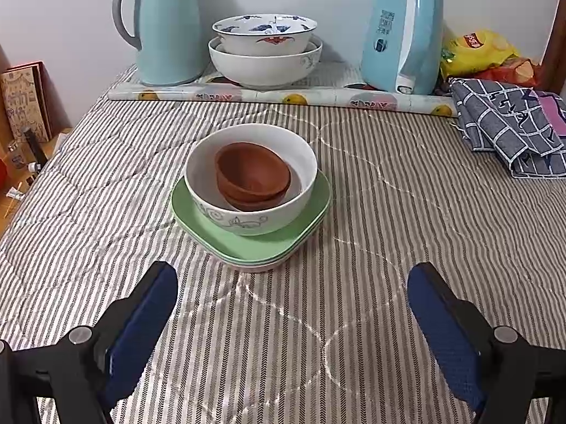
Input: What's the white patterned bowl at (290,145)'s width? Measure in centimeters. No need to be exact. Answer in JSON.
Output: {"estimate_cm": 12}
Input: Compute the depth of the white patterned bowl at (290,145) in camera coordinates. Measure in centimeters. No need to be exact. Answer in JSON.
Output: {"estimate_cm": 33}
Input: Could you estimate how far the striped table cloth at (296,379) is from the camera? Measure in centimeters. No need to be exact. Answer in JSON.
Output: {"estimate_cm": 23}
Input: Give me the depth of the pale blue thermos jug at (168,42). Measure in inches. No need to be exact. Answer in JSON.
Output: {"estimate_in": 20}
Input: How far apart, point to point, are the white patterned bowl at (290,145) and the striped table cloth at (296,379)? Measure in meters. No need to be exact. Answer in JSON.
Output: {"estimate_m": 0.22}
